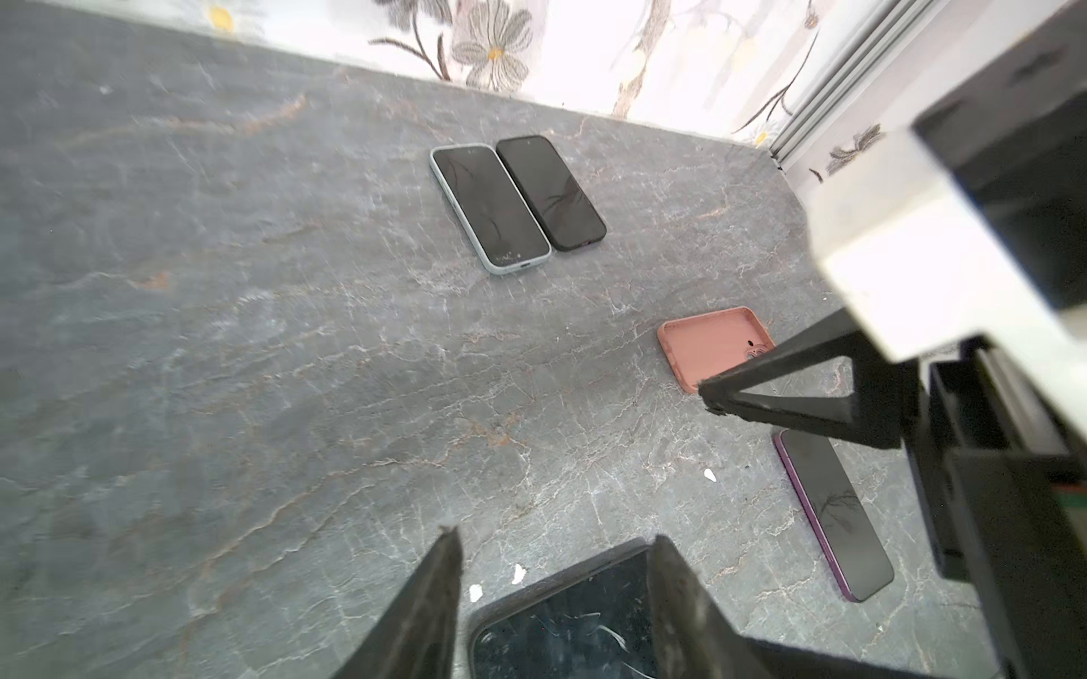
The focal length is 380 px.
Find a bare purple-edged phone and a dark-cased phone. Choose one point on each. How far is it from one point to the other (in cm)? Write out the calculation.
Bare purple-edged phone: pixel (862, 569), depth ≈ 35.1 cm
Dark-cased phone: pixel (556, 199), depth ≈ 42.6 cm
Gap across the image ≈ 44.6 cm
Depth gap = 42.6 − 35.1 = 7.5 cm
Total distance = √(gap across the image² + depth gap²) = √(44.6² + 7.5²) = 45.2 cm
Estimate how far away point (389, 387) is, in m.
0.280
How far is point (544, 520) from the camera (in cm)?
27.9
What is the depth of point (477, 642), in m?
0.227
